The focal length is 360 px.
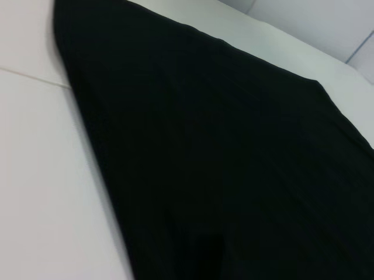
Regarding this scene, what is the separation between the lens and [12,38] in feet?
1.068

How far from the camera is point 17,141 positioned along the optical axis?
24.0 centimetres

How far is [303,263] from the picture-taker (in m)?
0.289

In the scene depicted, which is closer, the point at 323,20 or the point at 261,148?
the point at 261,148

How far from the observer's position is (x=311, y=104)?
60.9cm

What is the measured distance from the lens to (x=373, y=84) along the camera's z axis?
3.563 ft

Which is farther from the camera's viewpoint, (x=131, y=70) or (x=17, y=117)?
(x=131, y=70)

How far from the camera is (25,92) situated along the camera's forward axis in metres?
0.281

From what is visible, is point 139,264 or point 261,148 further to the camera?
point 261,148

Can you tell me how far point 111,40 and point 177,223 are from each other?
0.249 metres

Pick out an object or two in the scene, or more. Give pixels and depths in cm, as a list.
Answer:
- shirt [234, 175]: 33.4 cm

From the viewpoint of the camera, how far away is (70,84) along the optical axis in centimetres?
31.7

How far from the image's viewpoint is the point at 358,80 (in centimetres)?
101.9

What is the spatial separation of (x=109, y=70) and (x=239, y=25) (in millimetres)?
508

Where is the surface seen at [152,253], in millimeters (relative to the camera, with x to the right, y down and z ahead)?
(-19, 70, 224)

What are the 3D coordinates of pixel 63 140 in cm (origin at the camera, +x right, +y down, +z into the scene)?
(-8.7, -0.1, 26.1)

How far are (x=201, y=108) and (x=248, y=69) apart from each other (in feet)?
0.707

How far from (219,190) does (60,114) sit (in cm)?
14.5
